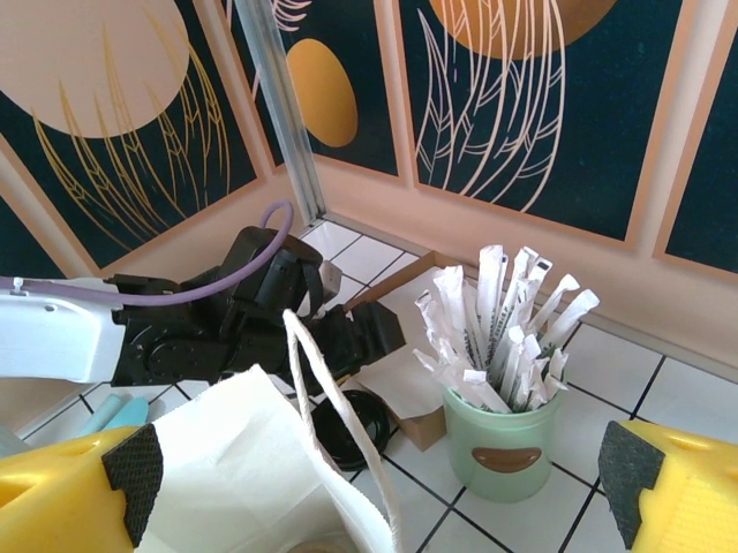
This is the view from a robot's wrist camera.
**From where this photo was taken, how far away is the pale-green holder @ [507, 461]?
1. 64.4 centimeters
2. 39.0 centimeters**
2.

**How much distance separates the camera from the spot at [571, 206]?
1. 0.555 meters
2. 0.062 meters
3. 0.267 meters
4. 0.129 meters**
1.

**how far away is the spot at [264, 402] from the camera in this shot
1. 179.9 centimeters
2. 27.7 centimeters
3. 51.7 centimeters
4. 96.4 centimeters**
2.

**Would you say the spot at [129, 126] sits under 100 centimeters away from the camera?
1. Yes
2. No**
1.

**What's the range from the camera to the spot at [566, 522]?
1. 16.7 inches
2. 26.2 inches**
1.

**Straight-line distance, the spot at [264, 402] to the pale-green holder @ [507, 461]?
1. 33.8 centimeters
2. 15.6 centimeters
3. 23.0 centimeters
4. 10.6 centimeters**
3.

